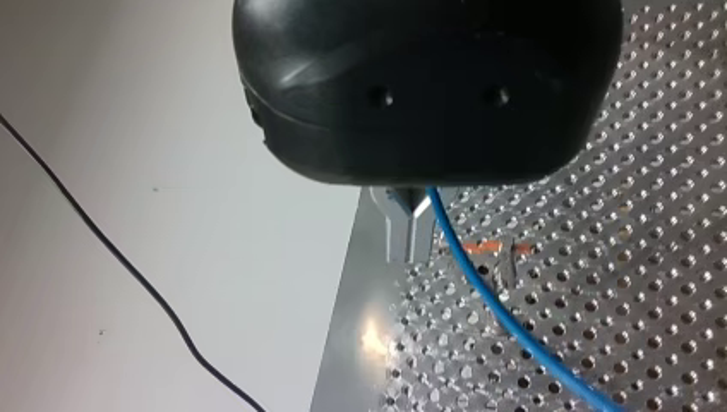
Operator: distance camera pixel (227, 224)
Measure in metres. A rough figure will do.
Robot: It's roughly 1.36 m from the lens.
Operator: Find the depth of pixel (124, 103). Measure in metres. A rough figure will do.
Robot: Estimated at 1.65 m.
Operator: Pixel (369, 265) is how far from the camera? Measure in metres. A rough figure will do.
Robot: I'd say 0.43 m.
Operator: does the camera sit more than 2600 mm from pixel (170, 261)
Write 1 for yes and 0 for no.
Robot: 0
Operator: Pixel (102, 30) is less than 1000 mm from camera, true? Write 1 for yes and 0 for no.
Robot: 0
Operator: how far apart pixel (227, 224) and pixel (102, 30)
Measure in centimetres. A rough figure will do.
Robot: I'd say 100 cm.
